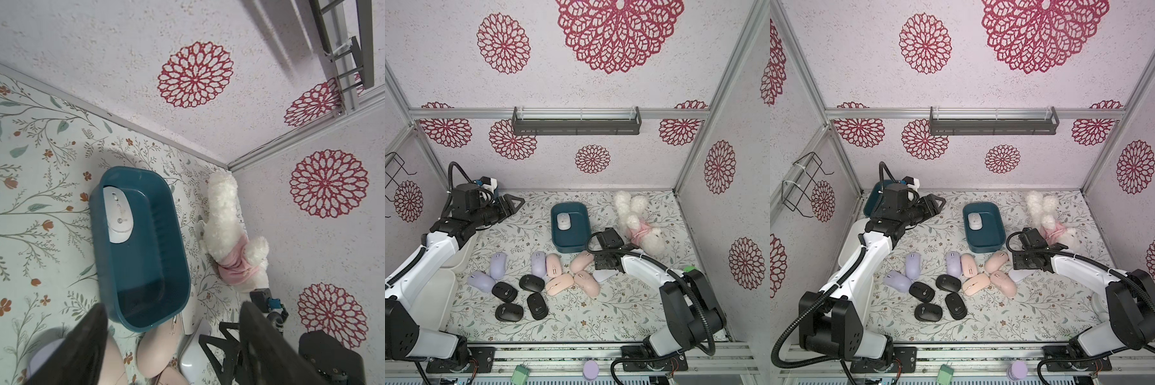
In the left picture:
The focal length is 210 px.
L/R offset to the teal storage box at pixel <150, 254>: Left 5.1 cm
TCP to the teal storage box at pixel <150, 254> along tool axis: 26.3 cm
